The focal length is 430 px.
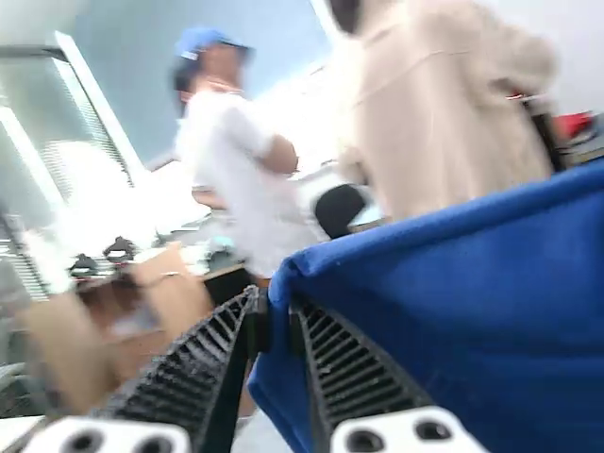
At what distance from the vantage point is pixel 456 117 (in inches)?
38.28

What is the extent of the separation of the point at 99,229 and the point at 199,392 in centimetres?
337.3

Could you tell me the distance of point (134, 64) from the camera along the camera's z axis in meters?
3.17

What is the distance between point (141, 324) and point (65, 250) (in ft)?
3.68

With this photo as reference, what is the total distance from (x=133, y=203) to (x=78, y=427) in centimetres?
355.4

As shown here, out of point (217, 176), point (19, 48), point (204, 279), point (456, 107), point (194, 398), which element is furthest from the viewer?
point (19, 48)

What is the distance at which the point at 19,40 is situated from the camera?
306.3 centimetres

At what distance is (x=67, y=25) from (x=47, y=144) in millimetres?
967

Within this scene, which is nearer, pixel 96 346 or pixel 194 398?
pixel 194 398

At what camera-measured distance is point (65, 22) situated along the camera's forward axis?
10.737 ft

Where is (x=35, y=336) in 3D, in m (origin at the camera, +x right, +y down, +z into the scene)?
(-1.402, 0.623, 2.357)

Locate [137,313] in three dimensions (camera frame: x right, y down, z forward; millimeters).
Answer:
(-795, 469, 2216)

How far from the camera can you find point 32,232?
2.86 meters

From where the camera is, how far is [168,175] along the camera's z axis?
10.690 feet

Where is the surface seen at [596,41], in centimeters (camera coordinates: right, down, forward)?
(121.8, -72.5, 170.3)

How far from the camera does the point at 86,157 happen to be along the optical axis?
10.658 feet

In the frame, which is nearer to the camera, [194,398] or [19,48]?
[194,398]

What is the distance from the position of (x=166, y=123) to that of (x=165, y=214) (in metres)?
0.70

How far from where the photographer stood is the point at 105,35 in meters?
3.21

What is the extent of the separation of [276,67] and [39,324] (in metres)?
2.02

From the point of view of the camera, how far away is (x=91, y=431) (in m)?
0.07

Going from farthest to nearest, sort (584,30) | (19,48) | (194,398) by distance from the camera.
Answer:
(19,48) → (584,30) → (194,398)

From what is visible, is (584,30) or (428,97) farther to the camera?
(584,30)
